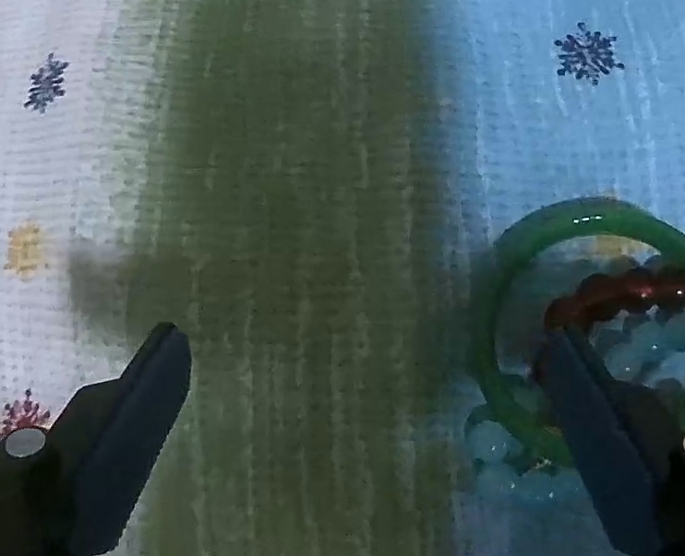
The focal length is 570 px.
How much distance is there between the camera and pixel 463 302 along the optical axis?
0.502 feet

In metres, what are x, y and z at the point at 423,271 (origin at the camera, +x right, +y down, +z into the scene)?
(0.022, -0.002, 0.156)

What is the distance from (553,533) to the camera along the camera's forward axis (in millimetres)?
139

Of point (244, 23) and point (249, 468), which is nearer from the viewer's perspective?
point (249, 468)

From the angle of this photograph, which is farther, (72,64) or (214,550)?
(72,64)

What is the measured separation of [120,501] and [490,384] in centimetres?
9.6

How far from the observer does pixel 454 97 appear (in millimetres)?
162

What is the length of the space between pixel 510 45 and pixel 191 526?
0.174m

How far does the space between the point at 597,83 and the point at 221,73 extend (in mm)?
121

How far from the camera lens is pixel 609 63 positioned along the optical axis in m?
0.157

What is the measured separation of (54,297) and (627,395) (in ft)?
0.520

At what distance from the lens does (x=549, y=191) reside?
15.5 cm

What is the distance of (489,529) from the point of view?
0.464 ft

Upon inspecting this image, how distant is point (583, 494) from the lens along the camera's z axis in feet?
0.461

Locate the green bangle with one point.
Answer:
(600,226)

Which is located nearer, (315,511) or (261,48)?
(315,511)

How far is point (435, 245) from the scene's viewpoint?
15.6cm

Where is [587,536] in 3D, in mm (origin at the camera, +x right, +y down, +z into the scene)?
(67, 76, 139)
